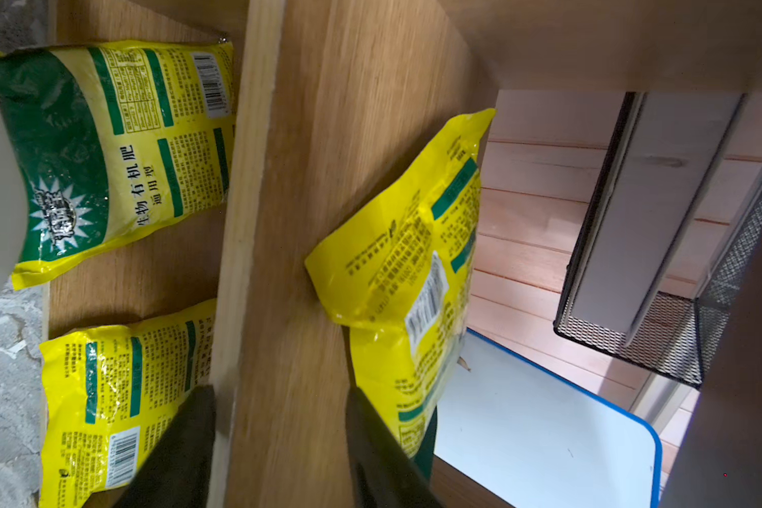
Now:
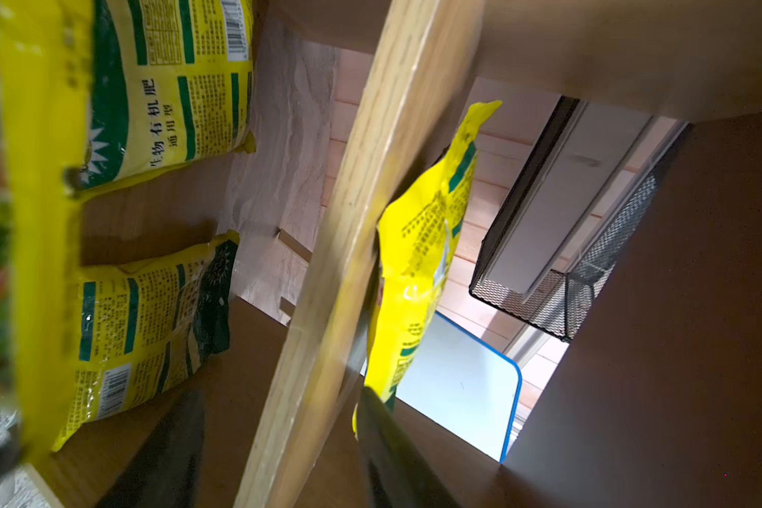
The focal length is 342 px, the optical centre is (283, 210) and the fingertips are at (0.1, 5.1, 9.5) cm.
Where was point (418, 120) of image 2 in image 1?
[348, 141]
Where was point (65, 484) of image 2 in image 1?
out of view
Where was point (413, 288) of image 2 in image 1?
[380, 334]
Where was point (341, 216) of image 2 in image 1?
[235, 256]
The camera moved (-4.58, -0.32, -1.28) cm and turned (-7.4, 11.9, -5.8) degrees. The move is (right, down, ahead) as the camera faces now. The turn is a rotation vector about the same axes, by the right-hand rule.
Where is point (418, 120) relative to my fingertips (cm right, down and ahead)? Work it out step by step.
In image 1: (348, 141)
Lens distortion: small
Corrected for the turn = (348, 141) rotated by (7.4, -11.9, 5.8) degrees = (286, 99)
Parallax in x = 286 - 418 = -132 px
Pixels from centre = 286 - 283 = 3 px
Depth = (focal length · move right - pixels from centre · move ahead) / parallax = (342 · (-4.58) - 3 · (-1.28)) / (-132) = (-1566.36 - (-3.84)) / (-132) = -1562.52 / (-132) = 11.8 cm
Right of the camera ≈ 4.7 cm
Down from the camera ≈ -2.9 cm
From the fingertips = (right, down, depth) - fingertips = (4.7, -2.9, 11.8) - (0.1, 5.1, 9.5) = (4.6, -8.0, 2.3) cm
If I closed now, would that point be between the fingertips? no
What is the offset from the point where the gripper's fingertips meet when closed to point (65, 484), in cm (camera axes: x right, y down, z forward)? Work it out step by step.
In image 1: out of view, so can't triangulate
Depth by eye ≈ 19.9 cm
Right of the camera ≈ -12.7 cm
Down from the camera ≈ 14.9 cm
From the fingertips = (right, down, depth) - fingertips = (-12.7, 14.9, 19.9) - (0.1, 5.1, 9.5) = (-12.8, 9.8, 10.4) cm
If I closed now, would that point be between the fingertips? no
